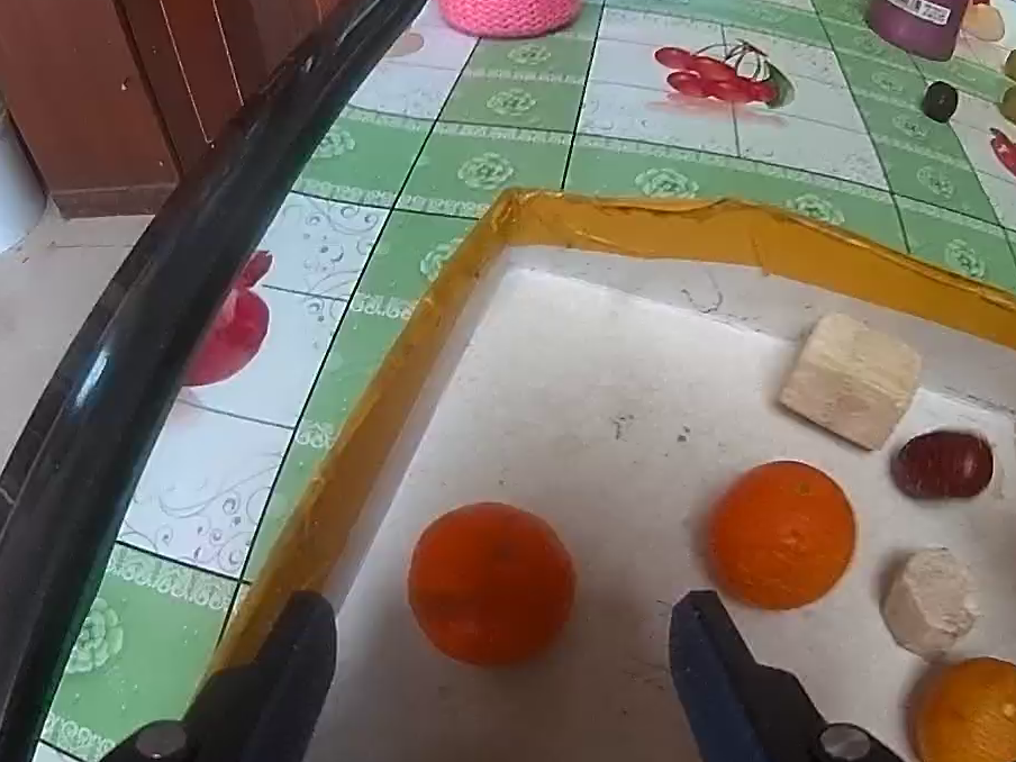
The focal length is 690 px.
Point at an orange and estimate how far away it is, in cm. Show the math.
Pixel: (488, 571)
Opposite edges: (409, 568), (572, 600)
Apparent span = √((572 - 409)² + (600 - 568)²) = 166 px
True span ≈ 3.4 cm
Distance from the camera = focal length · true span / apparent span = 690 · 3.4 / 166 = 14.1 cm
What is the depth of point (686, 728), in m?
0.141
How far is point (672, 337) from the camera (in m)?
0.199
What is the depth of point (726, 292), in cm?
19.2
